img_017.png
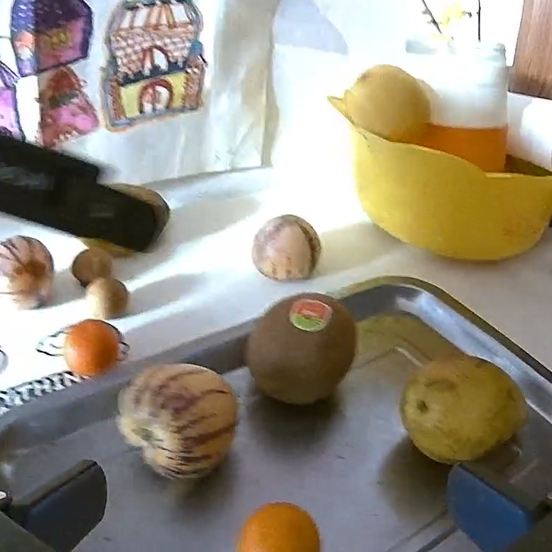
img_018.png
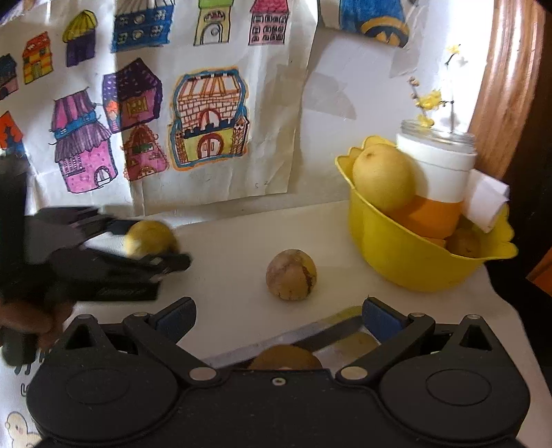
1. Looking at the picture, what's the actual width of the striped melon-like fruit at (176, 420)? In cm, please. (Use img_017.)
5.4
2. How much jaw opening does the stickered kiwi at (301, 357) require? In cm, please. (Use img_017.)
5.6
